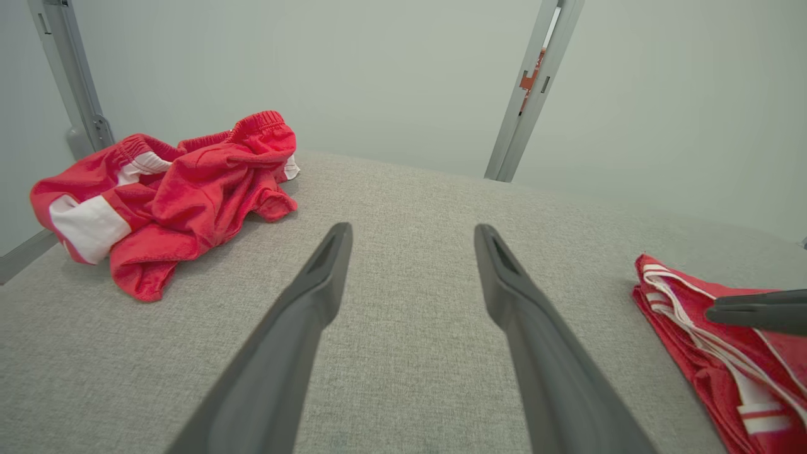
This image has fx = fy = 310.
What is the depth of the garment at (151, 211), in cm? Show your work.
True size ~ 20.4 cm
Endpoints: (70, 255), (294, 137)
Size in pixels = sqrt((294 - 70)**2 + (255 - 137)**2) = 253 px
Depth = focal length * true size / size in pixels = 310 * 20.4 / 253 = 25.0 cm
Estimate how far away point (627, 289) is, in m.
0.288
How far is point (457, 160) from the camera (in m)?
0.768
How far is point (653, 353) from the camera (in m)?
0.232
